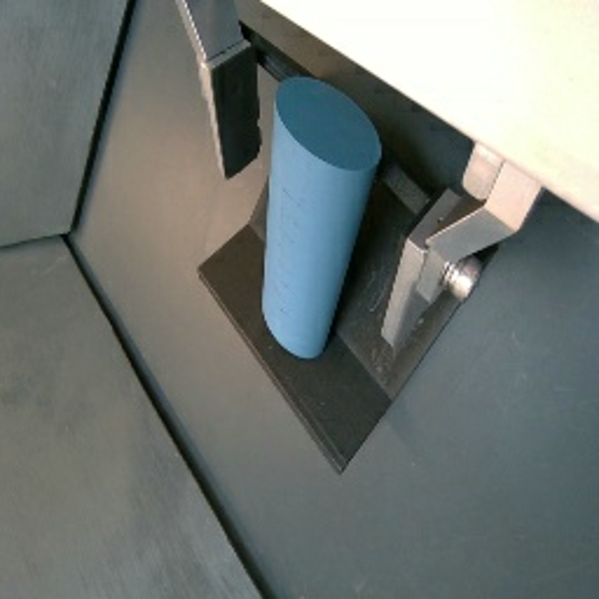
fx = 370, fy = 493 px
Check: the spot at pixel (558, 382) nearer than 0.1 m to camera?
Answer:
Nope.
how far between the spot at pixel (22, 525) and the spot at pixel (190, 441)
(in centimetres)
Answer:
12.9 cm.
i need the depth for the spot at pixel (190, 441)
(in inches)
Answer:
11.6 in.
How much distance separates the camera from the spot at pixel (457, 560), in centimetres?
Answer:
19.0 cm.
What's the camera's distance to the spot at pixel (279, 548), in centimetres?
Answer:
25.4 cm.
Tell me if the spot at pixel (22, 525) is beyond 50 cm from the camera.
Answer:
Nope.
